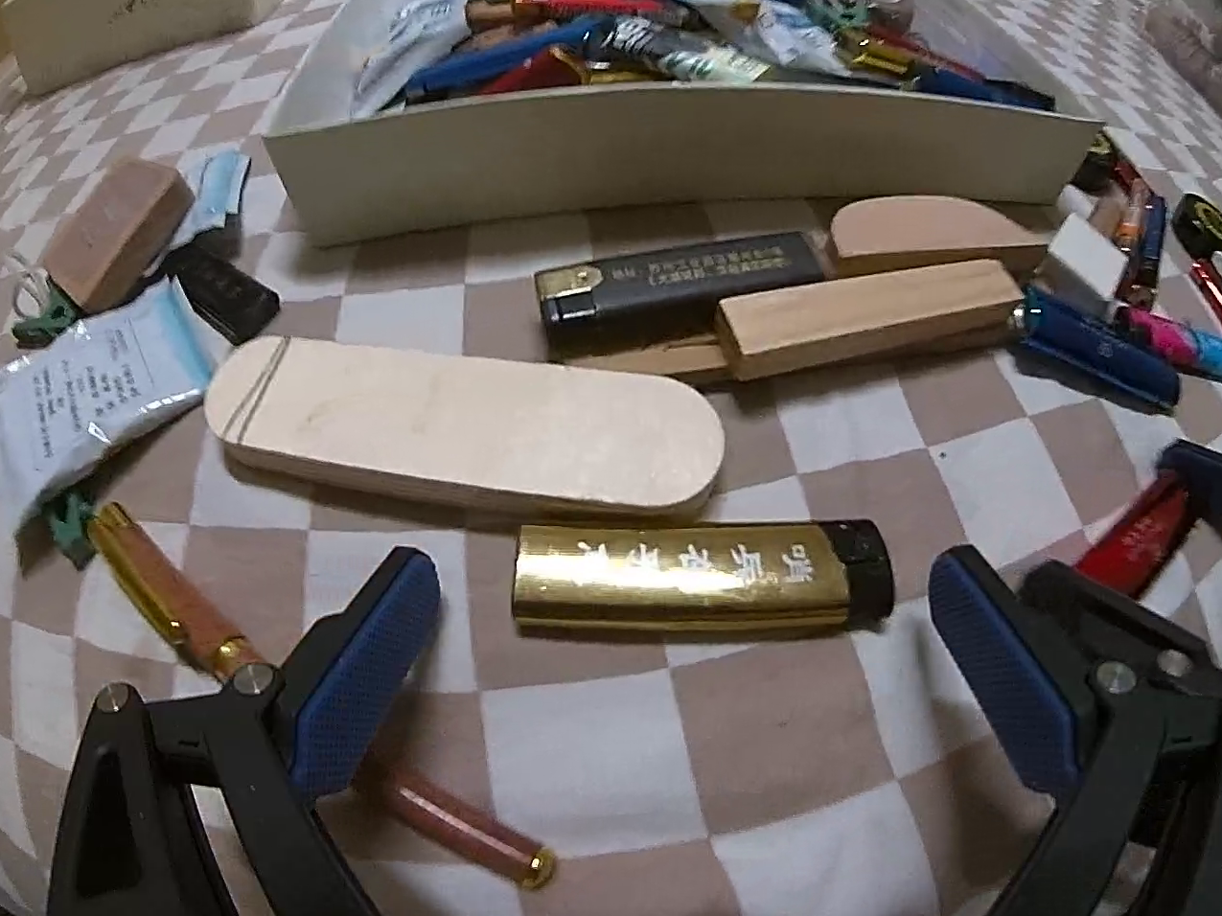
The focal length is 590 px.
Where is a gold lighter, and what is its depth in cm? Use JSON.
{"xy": [713, 577], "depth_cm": 11.3}
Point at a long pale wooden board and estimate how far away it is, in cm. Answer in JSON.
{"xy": [490, 435], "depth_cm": 12.3}
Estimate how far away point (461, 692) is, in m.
0.10
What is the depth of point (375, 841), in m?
0.08
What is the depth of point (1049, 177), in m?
0.20
